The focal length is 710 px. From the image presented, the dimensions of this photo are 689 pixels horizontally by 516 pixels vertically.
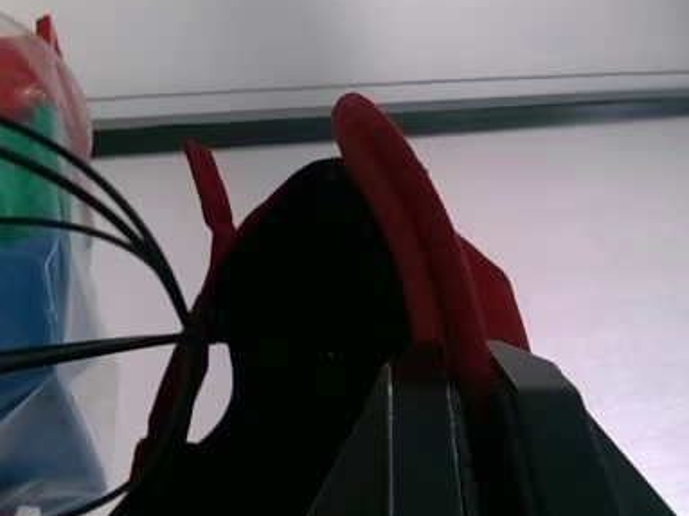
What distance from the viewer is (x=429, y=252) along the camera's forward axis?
0.306ft

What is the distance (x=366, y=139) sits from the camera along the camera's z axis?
0.11m

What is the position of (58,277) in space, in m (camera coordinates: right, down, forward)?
(-0.150, 0.011, 0.370)

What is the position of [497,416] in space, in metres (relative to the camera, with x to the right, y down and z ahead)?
(0.016, 0.017, 0.075)

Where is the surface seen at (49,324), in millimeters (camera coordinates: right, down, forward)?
(-148, 34, 353)

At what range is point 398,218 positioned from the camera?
9.9cm

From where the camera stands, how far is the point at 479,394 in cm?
8.1

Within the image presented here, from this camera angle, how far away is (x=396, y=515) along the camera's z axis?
2.42 inches

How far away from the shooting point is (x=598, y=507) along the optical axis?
6.2 cm

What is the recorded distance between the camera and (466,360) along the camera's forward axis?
3.27 inches

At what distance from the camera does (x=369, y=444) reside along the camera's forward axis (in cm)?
7.0

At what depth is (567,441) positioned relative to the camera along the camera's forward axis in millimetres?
68
